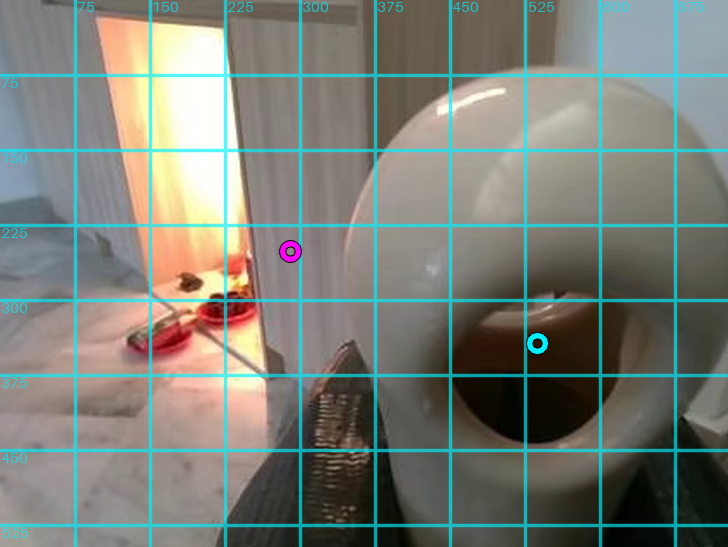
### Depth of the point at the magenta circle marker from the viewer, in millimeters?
1330 millimeters

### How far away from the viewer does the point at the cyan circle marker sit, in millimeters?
63 millimeters

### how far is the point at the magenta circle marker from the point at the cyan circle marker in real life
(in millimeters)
1277 millimeters

